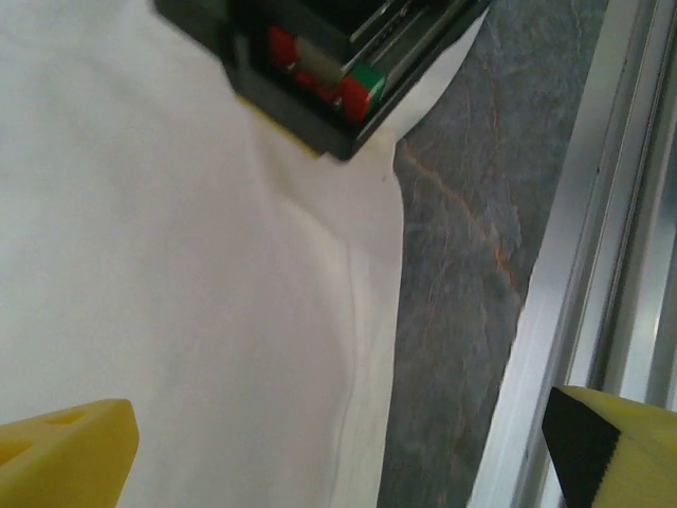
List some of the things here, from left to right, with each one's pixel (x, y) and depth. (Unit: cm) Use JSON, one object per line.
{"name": "white cloth", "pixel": [165, 249], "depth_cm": 18.5}
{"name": "black plastic device", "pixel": [328, 72], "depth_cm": 6.4}
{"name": "red and green battery", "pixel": [358, 93], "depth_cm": 6.5}

